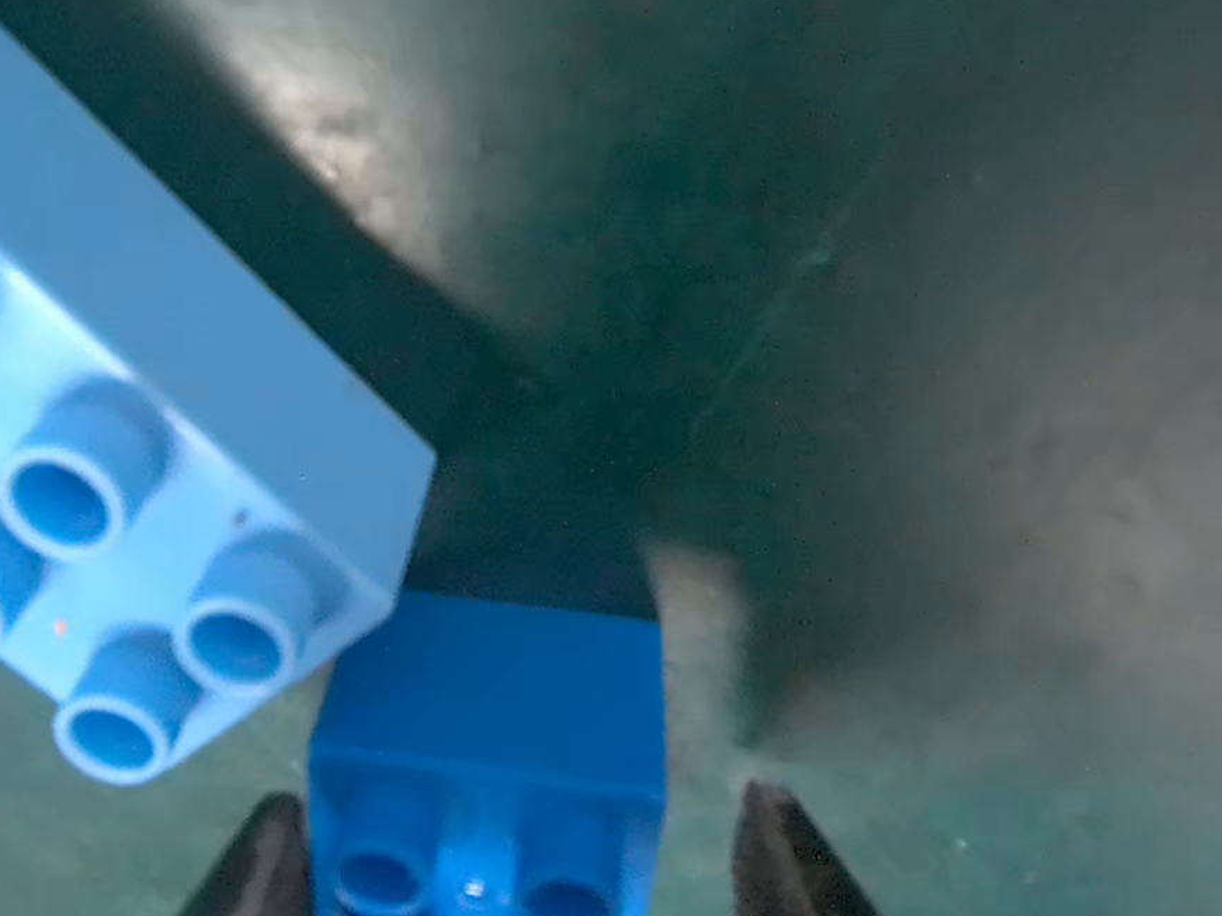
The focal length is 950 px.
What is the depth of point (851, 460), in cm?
8.9
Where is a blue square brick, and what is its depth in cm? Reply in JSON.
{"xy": [493, 720], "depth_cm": 8.7}
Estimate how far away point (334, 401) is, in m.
0.08
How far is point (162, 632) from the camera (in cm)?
7.8
